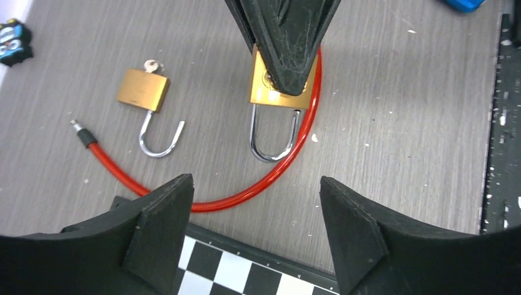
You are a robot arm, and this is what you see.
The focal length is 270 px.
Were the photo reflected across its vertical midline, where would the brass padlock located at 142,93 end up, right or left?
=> Right
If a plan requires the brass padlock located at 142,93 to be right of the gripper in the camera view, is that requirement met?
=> No
